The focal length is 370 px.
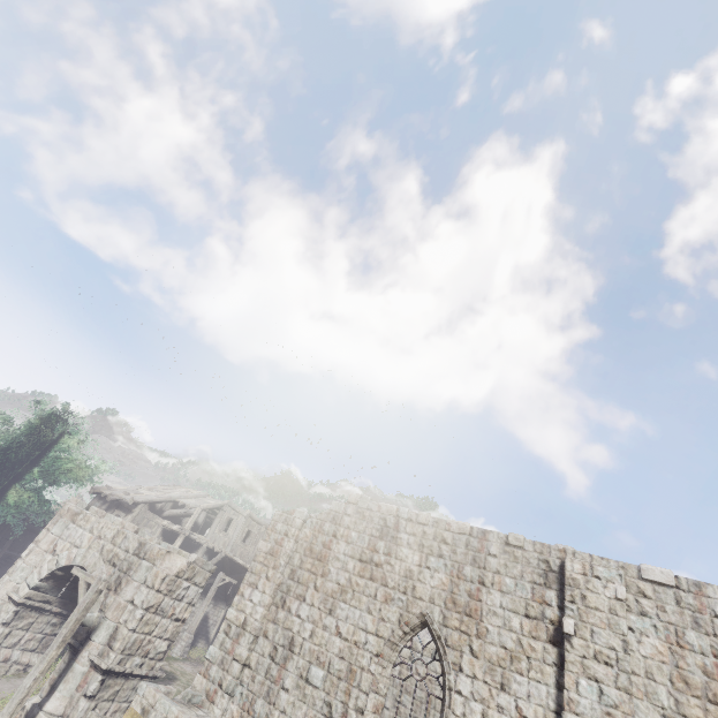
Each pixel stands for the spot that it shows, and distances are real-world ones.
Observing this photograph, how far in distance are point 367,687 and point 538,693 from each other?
4.29 meters

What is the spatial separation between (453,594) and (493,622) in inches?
46.9

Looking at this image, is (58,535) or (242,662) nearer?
(242,662)

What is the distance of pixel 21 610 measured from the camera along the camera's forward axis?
1432cm

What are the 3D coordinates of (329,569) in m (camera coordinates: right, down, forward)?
(-1.01, 7.15, 12.21)

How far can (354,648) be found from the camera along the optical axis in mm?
10519

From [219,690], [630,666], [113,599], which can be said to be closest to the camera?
[630,666]

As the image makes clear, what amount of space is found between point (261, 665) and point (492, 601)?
7125 mm

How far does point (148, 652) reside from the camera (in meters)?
13.2

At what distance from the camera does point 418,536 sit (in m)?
12.0

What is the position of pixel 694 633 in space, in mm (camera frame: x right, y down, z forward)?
(7672, 6372, 8474)

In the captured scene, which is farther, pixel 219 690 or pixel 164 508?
pixel 164 508

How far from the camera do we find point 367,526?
12842 millimetres

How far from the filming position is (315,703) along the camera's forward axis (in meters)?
9.94

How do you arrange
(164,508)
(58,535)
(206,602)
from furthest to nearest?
(164,508) > (206,602) > (58,535)

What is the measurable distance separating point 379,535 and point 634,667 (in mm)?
6974

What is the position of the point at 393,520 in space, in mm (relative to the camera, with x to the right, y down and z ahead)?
(1178, 5690, 12672)

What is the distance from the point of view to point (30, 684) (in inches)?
400

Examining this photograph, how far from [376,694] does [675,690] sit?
6.83 m

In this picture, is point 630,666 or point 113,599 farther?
point 113,599

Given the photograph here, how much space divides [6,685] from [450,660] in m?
16.1

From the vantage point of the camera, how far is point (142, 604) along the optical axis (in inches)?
510

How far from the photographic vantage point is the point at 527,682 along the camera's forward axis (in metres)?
8.82
